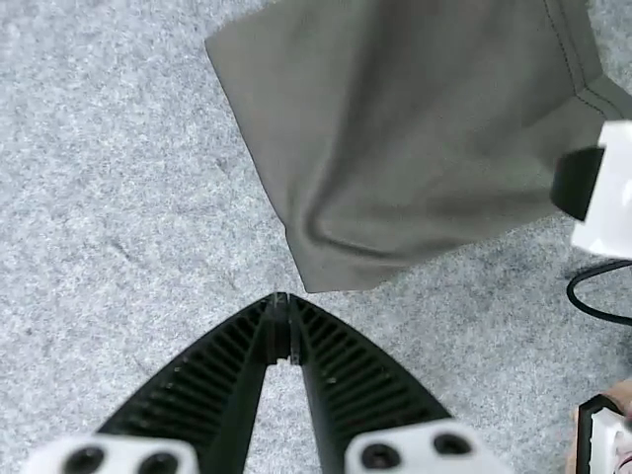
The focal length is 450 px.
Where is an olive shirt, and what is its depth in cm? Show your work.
Position in the image: (415, 128)
Opposite edges: (258, 172), (592, 34)
Apparent size = √((592 - 258)² + (172 - 34)²) = 361 px
Physical size ≈ 18.4 cm
Distance from the camera = focal length × physical size / apparent size = 450 × 18.4 / 361 = 22.9 cm
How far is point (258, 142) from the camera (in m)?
0.244
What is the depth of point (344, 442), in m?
0.079
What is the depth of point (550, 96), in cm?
23.2
